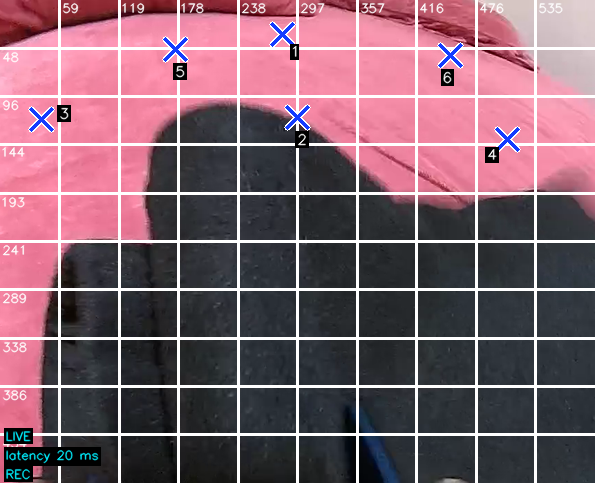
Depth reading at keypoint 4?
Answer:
approximately 44.5 centimeters
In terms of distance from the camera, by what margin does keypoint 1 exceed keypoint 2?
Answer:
approximately 27.4 centimeters
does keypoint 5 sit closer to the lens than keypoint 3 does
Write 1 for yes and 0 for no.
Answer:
0
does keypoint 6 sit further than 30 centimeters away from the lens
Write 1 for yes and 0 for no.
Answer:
1
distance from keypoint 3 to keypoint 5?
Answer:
approximately 24.5 centimeters
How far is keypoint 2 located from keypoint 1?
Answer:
approximately 35.8 centimeters
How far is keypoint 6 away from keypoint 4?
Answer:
approximately 44.2 centimeters
